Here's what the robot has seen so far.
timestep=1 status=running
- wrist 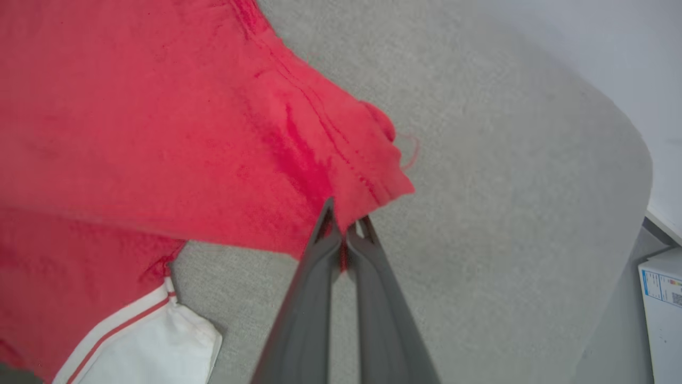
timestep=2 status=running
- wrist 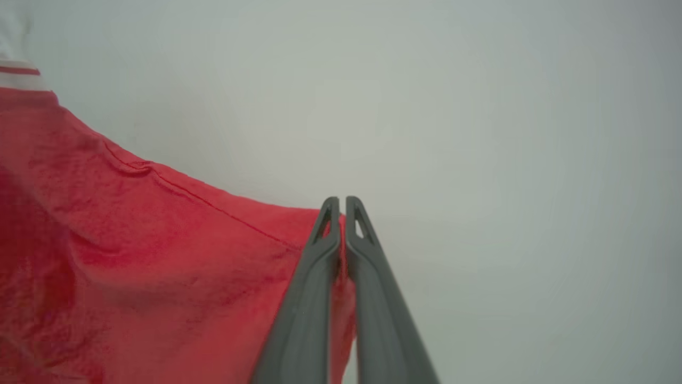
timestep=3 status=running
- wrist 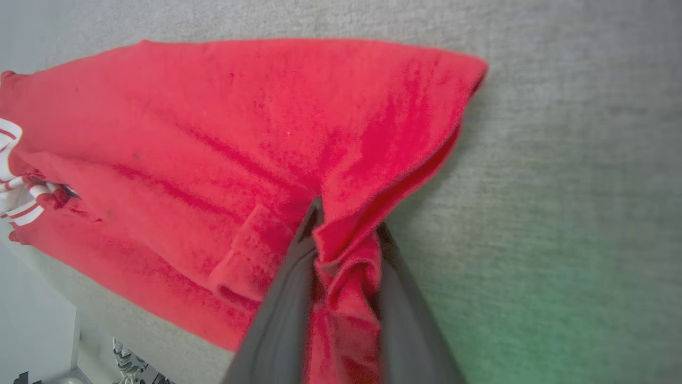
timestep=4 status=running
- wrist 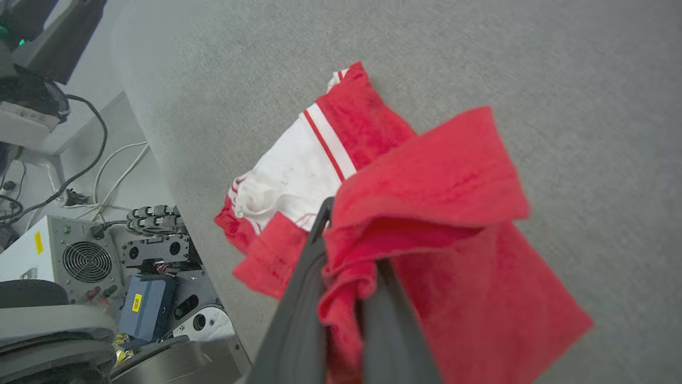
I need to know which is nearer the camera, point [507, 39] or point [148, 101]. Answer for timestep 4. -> point [507, 39]
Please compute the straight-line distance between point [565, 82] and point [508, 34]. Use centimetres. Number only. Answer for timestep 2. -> 9.0
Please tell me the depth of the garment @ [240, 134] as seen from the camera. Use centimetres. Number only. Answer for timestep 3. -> 11.3
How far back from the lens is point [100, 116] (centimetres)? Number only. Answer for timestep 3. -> 16.4
